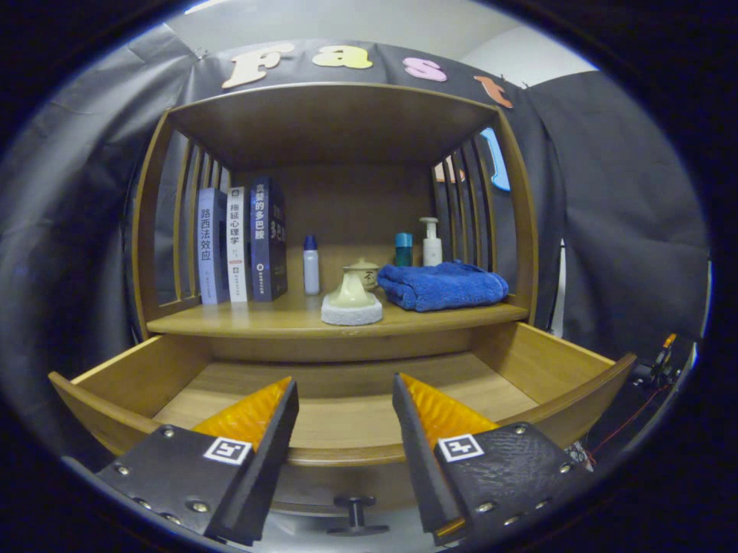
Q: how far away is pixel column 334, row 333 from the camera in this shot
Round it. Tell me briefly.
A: Pixel column 334, row 333 has a depth from the camera of 11 in.
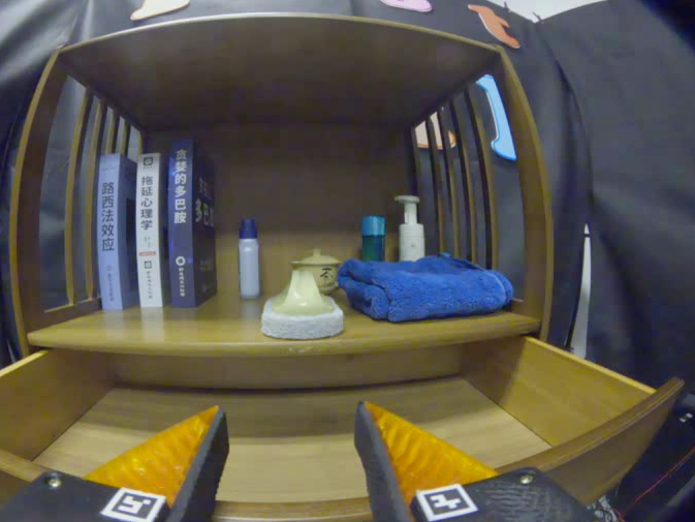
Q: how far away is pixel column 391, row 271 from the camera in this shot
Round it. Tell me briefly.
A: Pixel column 391, row 271 has a depth from the camera of 15 in.
